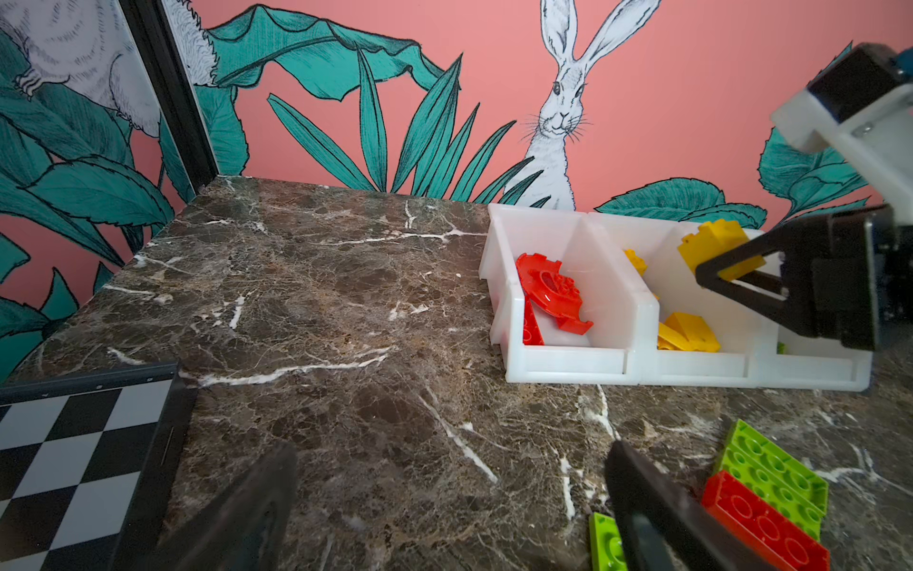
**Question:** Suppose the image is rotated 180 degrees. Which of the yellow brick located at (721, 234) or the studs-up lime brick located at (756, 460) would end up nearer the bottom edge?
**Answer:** the yellow brick

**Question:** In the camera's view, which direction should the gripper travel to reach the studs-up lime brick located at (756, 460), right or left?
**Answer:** right

